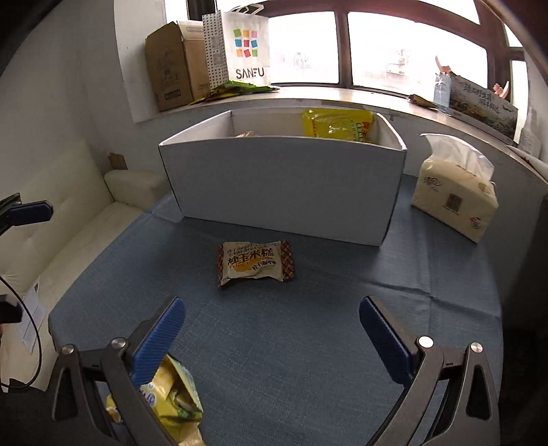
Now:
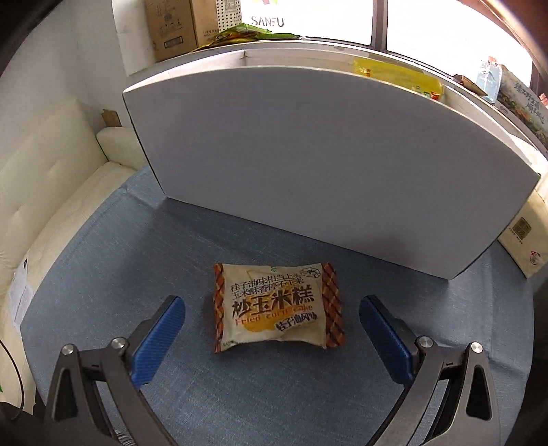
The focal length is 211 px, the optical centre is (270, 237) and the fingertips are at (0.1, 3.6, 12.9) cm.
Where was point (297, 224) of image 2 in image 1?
[270, 224]
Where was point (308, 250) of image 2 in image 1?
[276, 236]
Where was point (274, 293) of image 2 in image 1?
[251, 252]
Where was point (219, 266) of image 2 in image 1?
[221, 245]
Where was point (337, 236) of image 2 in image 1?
[296, 228]
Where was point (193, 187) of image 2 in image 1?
[203, 206]
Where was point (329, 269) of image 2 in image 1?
[286, 243]
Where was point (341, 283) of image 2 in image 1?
[294, 251]
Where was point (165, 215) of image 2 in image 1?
[184, 226]
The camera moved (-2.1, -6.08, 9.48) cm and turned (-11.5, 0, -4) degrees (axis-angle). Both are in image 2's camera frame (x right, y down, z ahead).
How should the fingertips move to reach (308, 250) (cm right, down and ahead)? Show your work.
In image 1: (276, 236)
Lens distortion: small
With the camera's turn undone = (276, 236) rotated by (11.5, 0, 4) degrees = (278, 194)
Shift in y = 194 - 250 = -56 px
Pixels from centre = 194 - 237 = -43 px
Depth = (focal length · move down - pixels from centre · move ahead) / shift = (211 · (-6.08) - (-43) · 9.48) / (-56) = (-1282.88 - (-407.64)) / (-56) = -875.24 / (-56) = 15.6 cm
Right of the camera = (x - centre x) · depth / focal length = (308 - 270) · 15.6 / 211 = 2.8 cm
Down from the camera = (y - centre y) · depth / focal length = (250 - 237) · 15.6 / 211 = 1.0 cm
Offset = (right, down, depth) - fingertips = (2.8, 1.0, 15.6) - (0.1, 3.6, 12.9) = (2.7, -2.6, 2.7) cm
Is that point where the fingertips would close? no
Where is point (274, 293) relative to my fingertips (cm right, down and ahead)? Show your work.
In image 1: (251, 252)
Lens distortion: small
With the camera's turn undone = (251, 252) rotated by (11.5, 0, 4) degrees = (251, 208)
Shift in y = 208 - 293 = -85 px
Pixels from centre = 208 - 237 = -29 px
Depth = (focal length · move down - pixels from centre · move ahead) / shift = (211 · (-6.08) - (-29) · 9.48) / (-85) = (-1282.88 - (-274.92)) / (-85) = -1007.96 / (-85) = 11.9 cm
Right of the camera = (x - centre x) · depth / focal length = (274 - 270) · 11.9 / 211 = 0.2 cm
Down from the camera = (y - centre y) · depth / focal length = (293 - 237) · 11.9 / 211 = 3.2 cm
Offset = (right, down, depth) - fingertips = (0.2, 3.2, 11.9) - (0.1, 3.6, 12.9) = (0.1, -0.4, -1.0) cm
Is that point where the fingertips would close? yes
